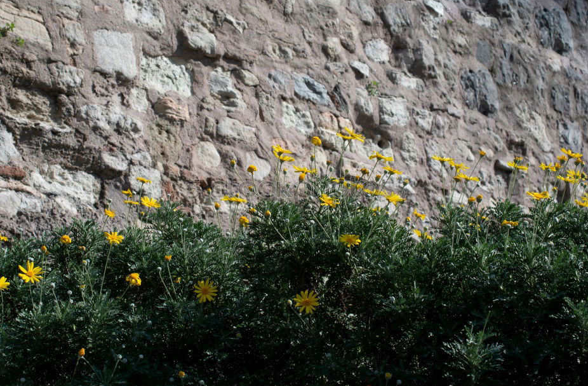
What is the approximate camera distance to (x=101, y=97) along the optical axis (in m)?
3.08

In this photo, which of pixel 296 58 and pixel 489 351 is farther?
pixel 296 58

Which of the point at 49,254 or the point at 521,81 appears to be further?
the point at 521,81

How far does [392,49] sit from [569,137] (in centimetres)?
224

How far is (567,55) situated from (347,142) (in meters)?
3.13

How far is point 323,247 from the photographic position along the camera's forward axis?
2145mm

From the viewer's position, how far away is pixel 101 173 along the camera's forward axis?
3.01 m

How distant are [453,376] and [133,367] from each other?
1038 mm

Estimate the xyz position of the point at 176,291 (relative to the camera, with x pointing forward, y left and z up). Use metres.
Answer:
(2.23, 0.47, -0.39)

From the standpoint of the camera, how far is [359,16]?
173 inches

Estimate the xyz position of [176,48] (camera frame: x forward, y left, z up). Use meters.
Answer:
(3.43, 0.72, 0.89)

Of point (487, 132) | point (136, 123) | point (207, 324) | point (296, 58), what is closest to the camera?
point (207, 324)

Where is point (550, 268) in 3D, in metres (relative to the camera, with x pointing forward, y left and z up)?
(1.84, -0.84, -0.24)

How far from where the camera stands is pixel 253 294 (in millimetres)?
2152

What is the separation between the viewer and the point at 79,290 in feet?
7.52

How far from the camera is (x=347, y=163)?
155 inches

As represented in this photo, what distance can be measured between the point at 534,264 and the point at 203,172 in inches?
79.1

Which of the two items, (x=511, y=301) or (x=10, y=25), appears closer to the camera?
(x=511, y=301)

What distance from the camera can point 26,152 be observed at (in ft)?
9.25

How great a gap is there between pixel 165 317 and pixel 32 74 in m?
1.61

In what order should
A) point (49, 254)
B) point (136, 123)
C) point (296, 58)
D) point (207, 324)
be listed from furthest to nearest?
point (296, 58) → point (136, 123) → point (49, 254) → point (207, 324)

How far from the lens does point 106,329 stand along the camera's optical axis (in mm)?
1972

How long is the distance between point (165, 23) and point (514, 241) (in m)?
2.39
